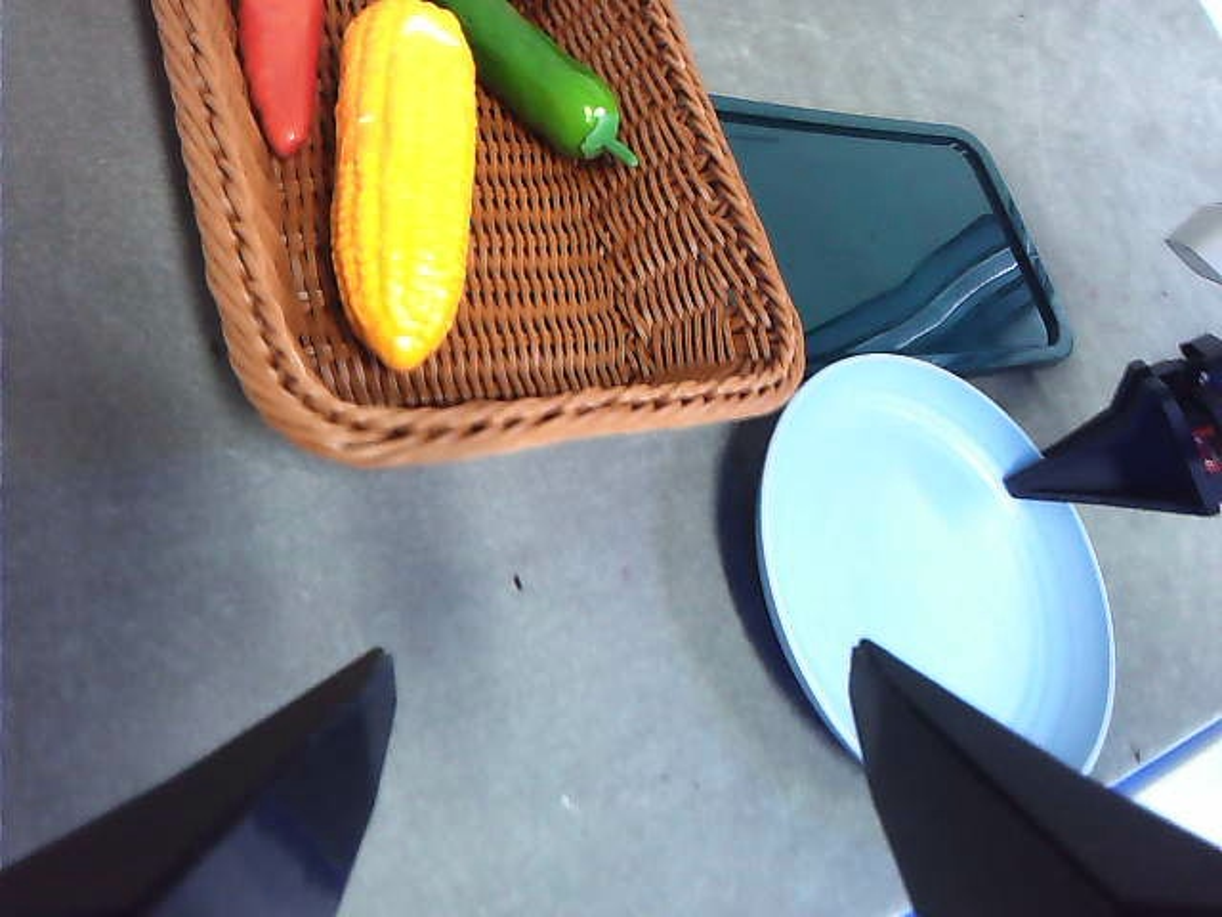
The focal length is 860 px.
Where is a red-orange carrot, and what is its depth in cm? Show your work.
Position in the image: (279, 65)
Endpoints: (247, 78), (317, 78)
Span in the image = 317 - 247 = 70 px
True span ≈ 2.3 cm
Depth = focal length × true span / span in the image = 860 × 2.3 / 70 = 28.3 cm
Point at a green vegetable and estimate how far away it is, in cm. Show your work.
Position in the image: (539, 79)
Endpoints: (512, 113), (563, 49)
Span in the image = √((563 - 512)² + (113 - 49)²) = 82 px
True span ≈ 3.2 cm
Depth = focal length × true span / span in the image = 860 × 3.2 / 82 = 33.6 cm
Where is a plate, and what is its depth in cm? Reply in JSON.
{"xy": [917, 554], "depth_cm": 40.1}
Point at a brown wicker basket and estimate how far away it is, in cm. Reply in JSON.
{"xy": [575, 409], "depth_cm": 26.3}
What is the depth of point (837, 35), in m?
0.54
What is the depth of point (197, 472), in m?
0.27
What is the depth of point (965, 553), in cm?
41.7
